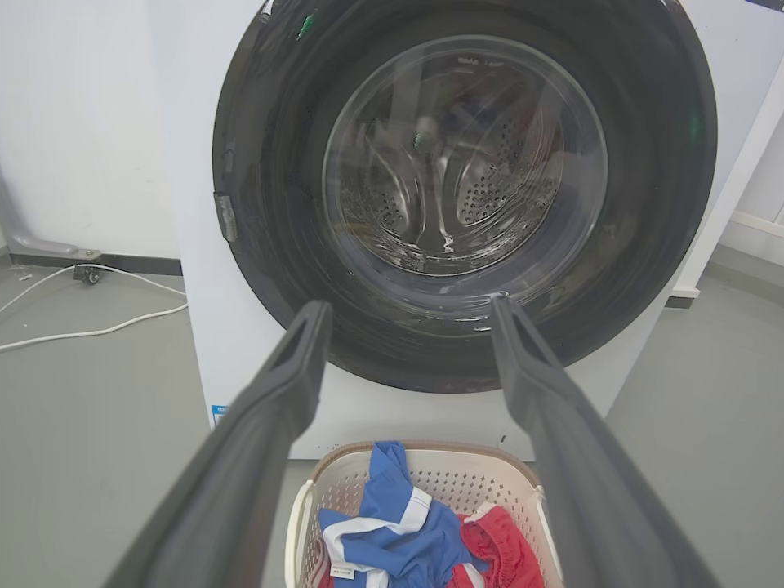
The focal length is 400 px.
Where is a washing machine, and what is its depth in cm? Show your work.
Location: (441, 153)
Edge pixels: (176, 229), (697, 229)
Span in the image = 697 - 176 = 521 px
Real span ≈ 55.5 cm
Distance from the camera = focal length * real span / span in the image = 400 * 55.5 / 521 = 42.6 cm
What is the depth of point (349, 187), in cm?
44.5
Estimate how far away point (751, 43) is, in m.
0.383
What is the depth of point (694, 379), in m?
1.005
